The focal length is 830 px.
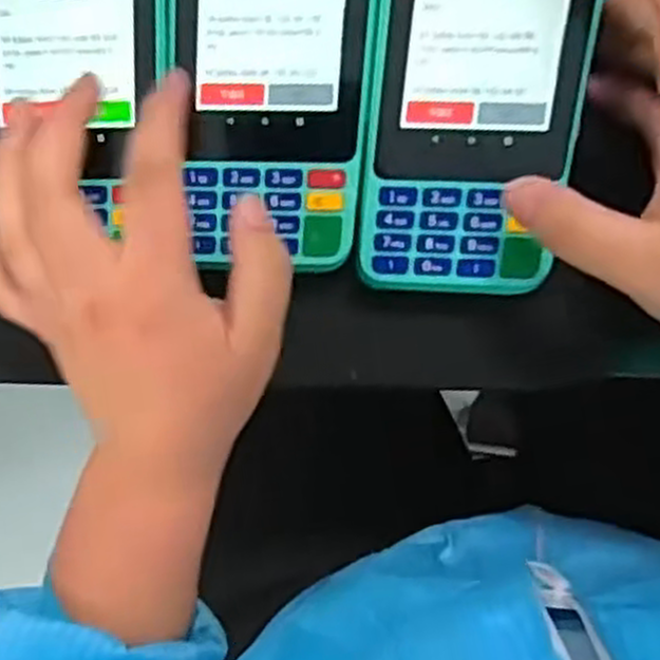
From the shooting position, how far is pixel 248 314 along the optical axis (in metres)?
0.291

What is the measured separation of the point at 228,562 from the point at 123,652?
0.348 m

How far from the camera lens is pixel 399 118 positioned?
333 millimetres

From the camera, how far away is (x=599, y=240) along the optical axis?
1.026ft

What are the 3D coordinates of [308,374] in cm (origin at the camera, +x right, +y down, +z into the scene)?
(-1.1, 2.2, 38.9)

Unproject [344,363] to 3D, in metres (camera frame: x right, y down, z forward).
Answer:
(0.005, 0.017, 0.388)

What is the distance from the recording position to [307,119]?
1.087 feet

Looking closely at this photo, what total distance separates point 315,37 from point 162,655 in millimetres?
234

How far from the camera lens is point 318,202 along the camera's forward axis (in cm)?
33.5

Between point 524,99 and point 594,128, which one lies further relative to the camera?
point 594,128

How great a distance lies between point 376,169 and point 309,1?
0.063m

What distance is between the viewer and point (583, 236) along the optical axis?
0.313m

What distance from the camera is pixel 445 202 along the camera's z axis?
338mm

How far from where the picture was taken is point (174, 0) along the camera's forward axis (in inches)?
12.51

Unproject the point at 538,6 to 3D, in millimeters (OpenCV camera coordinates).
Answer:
(67, -107, 329)

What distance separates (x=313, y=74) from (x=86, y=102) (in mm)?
87

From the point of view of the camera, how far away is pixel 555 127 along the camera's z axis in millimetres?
338

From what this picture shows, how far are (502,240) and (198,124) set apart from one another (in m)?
0.123

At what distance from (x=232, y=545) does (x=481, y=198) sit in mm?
382

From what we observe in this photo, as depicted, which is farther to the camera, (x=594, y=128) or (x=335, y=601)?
(x=594, y=128)
